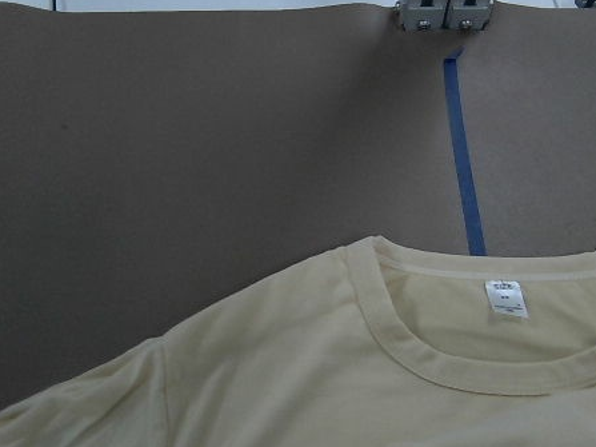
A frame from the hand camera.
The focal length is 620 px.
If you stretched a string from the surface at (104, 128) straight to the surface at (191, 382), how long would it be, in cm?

19.6 cm

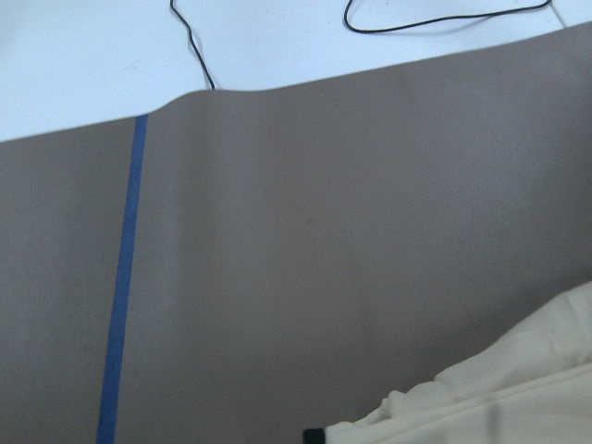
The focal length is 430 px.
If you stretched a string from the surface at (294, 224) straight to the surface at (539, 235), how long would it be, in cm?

14.6 cm

